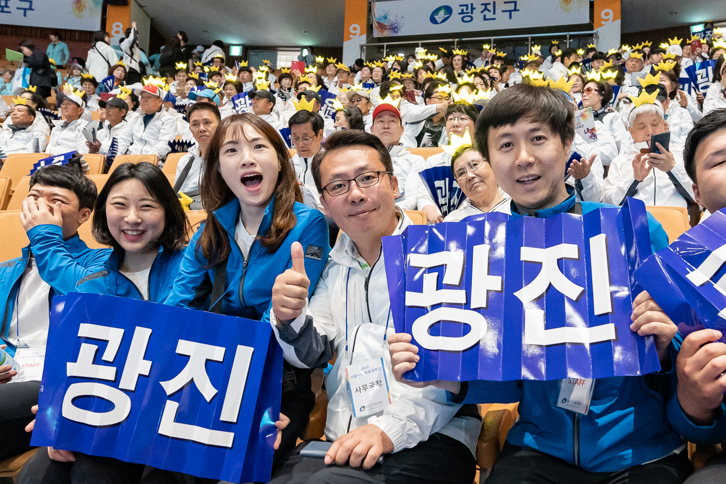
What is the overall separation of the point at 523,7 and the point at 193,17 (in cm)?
834

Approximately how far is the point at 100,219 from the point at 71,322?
1.72 feet

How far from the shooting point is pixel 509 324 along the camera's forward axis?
1.13 metres

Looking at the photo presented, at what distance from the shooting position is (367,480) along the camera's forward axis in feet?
4.01

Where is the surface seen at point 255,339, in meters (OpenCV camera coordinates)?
(-0.25, 0.25, 1.49)

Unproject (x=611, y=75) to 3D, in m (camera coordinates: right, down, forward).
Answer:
(3.58, -2.37, 7.92)

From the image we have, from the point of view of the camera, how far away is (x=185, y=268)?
1894mm

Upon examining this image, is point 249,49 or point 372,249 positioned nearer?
point 372,249

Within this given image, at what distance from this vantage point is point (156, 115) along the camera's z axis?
710 cm

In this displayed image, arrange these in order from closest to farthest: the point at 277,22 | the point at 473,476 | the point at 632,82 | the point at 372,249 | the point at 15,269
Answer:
1. the point at 473,476
2. the point at 372,249
3. the point at 15,269
4. the point at 632,82
5. the point at 277,22

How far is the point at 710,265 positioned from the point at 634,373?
0.79 feet

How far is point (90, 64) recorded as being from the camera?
40.9ft

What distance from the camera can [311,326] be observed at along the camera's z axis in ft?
4.79

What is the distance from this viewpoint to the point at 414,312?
1231 mm

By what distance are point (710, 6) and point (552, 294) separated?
47.4ft

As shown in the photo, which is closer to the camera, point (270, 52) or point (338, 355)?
point (338, 355)

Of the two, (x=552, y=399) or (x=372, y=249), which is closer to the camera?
(x=552, y=399)

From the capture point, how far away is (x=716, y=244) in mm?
967

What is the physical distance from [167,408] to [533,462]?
34.6 inches

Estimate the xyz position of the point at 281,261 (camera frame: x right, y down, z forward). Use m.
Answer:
(-0.22, 0.07, 1.78)

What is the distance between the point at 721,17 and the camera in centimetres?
1268

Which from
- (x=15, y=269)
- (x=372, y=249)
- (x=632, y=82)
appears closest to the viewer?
(x=372, y=249)

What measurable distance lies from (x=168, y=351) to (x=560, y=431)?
964mm
